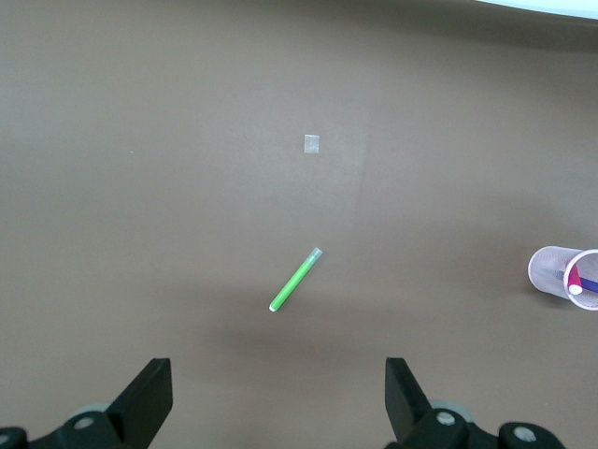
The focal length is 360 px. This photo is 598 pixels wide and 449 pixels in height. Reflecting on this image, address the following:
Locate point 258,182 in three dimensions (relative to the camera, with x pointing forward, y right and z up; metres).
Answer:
(0.607, -0.073, 0.076)

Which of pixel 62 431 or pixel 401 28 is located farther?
pixel 401 28

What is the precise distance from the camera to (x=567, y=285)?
1.728ft

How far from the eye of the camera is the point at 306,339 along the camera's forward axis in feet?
2.046

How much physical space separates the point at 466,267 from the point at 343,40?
434 mm

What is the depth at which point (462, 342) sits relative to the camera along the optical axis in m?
0.626

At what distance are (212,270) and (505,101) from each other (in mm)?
568

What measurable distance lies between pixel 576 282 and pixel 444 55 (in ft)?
1.361

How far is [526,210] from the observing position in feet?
2.009

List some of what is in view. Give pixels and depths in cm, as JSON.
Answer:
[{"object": "green pen", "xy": [295, 280], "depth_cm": 61.2}]

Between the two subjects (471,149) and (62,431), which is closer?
(62,431)

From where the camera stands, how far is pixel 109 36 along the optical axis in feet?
1.937

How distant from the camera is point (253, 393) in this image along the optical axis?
0.629m

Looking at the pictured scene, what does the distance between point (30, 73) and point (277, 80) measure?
408mm

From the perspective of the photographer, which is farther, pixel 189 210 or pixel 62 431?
pixel 189 210

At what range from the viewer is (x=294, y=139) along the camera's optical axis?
1.977 ft

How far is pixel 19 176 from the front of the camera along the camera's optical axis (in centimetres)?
60.4

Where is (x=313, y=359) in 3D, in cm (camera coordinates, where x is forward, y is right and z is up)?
(62.6, 2.0, -22.7)
